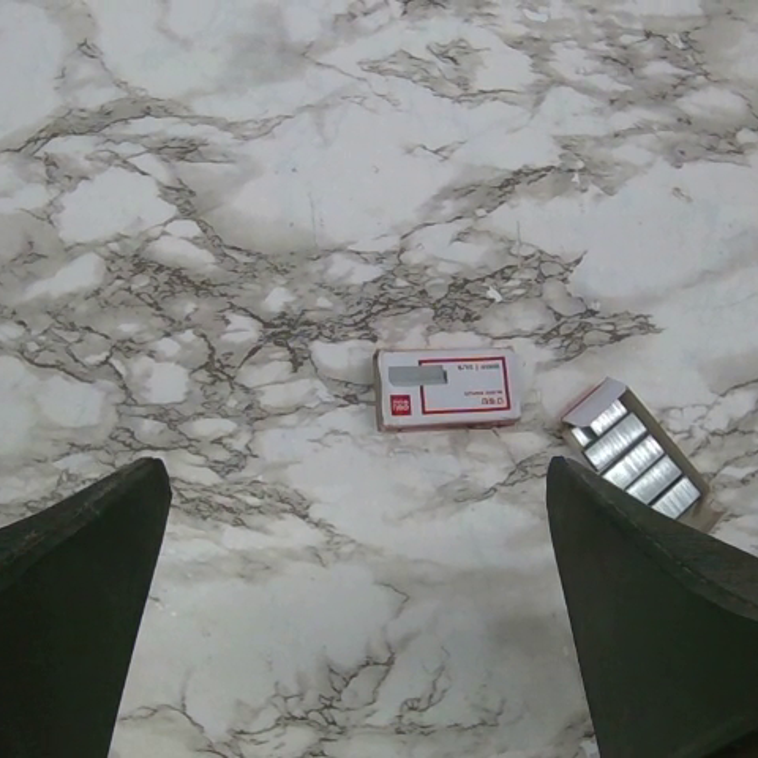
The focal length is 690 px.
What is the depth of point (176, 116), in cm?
36.4
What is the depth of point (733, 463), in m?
0.351
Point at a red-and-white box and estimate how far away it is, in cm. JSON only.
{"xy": [444, 387], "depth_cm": 32.8}
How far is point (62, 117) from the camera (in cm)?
35.7
